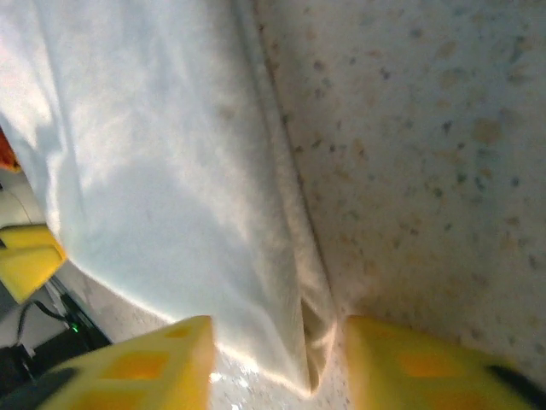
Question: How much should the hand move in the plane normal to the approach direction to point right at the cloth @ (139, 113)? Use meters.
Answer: left 0.049 m, then up 0.050 m

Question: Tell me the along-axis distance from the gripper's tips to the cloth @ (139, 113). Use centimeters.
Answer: 5.1 cm

